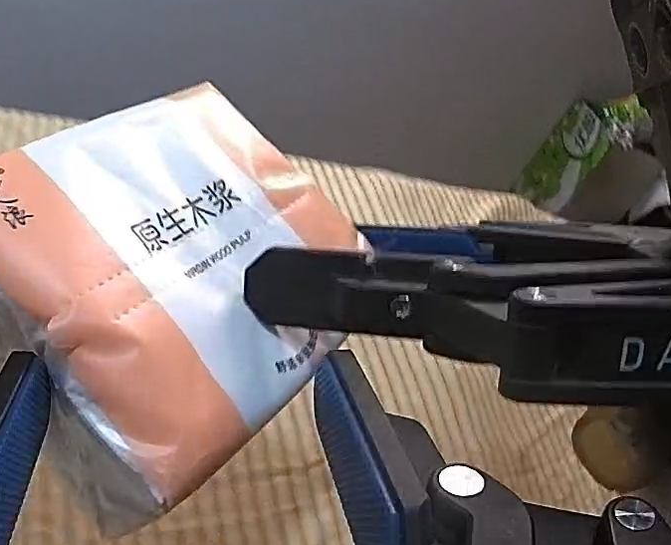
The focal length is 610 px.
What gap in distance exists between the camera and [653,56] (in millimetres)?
155

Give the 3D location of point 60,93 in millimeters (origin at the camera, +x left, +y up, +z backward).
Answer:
(331, 218, -670)

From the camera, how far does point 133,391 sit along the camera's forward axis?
0.112 meters

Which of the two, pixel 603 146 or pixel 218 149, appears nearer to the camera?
pixel 218 149

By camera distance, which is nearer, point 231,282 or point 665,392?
point 665,392

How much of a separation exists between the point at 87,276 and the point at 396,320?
6.5 centimetres

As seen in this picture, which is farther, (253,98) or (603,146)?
(603,146)

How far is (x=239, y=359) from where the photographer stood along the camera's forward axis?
0.134m

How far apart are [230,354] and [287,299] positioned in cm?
1.9

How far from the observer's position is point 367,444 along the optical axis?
9.2 centimetres

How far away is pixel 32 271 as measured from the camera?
10.8 centimetres

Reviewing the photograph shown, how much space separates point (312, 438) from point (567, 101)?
865 millimetres

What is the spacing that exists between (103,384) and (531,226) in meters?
0.136

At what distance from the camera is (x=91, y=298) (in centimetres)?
11.3

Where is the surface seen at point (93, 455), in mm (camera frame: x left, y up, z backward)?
(46, -38, -112)

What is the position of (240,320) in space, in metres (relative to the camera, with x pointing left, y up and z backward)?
(0.021, -0.011, -0.138)

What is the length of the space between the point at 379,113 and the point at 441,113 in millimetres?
105

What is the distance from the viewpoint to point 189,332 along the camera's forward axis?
0.414 ft

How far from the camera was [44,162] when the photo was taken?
0.119 meters

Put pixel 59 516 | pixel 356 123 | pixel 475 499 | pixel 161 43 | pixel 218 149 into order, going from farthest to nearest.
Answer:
pixel 356 123
pixel 161 43
pixel 59 516
pixel 218 149
pixel 475 499

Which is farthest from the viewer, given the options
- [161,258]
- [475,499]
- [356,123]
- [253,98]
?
[356,123]

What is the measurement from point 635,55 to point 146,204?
155mm

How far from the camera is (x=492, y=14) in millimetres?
779
